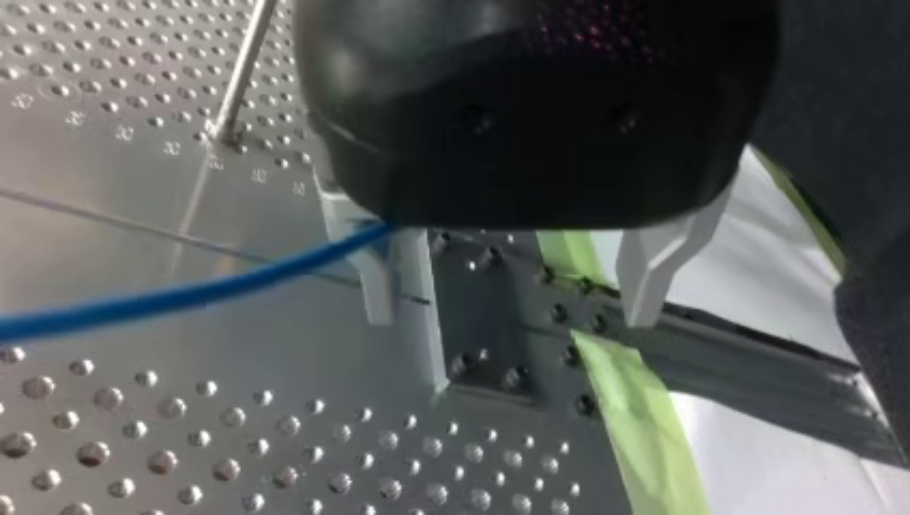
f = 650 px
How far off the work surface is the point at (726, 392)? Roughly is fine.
Approximately 0 centimetres
